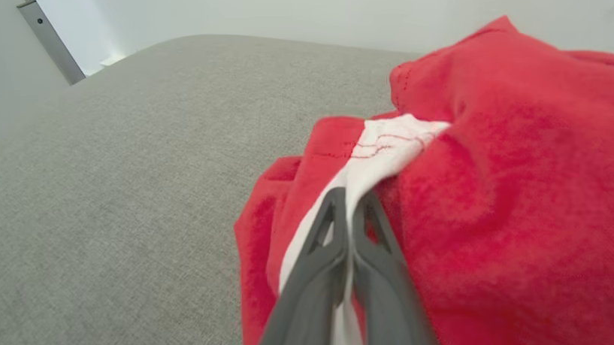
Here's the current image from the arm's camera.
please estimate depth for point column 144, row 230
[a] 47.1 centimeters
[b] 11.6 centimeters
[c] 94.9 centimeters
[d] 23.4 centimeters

[d] 23.4 centimeters

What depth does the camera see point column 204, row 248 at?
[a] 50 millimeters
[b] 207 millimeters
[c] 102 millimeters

[b] 207 millimeters

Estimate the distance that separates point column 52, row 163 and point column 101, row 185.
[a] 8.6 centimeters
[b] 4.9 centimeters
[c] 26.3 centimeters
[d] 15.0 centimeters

[a] 8.6 centimeters

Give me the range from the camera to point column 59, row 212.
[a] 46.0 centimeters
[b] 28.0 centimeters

[b] 28.0 centimeters

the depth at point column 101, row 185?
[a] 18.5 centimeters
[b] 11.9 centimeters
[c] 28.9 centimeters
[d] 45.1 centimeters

[c] 28.9 centimeters

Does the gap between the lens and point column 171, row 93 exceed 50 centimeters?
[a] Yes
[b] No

[b] No

